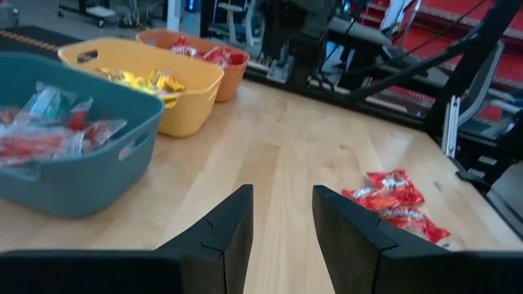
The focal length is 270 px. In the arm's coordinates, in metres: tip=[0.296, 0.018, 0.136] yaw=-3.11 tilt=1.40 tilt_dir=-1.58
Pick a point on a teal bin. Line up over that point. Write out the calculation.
Teal bin: at (68, 187)
Spot straight below the gripper: below the image
Offset right in the image ~ -0.147 m
Offset up in the image ~ 0.079 m
Image right, in the arm's axes = (cos(yaw), sin(yaw)) = (cos(-3.11), sin(-3.11)) = (-1.000, -0.032)
Image up, in the arm's axes = (-sin(yaw), cos(yaw)) = (0.032, -1.000)
Move = offset right * image right + offset up * image up = -0.147 * (-1.000, -0.032) + 0.079 * (0.032, -1.000) = (0.150, -0.074) m
Target = tip + move = (0.296, 0.018) + (0.150, -0.074) = (0.446, -0.056) m
Length of the move = sqrt(0.150**2 + (-0.074)**2) = 0.167 m
Lined up to begin with (within 0.02 m)? 0.167 >= 0.02, so no
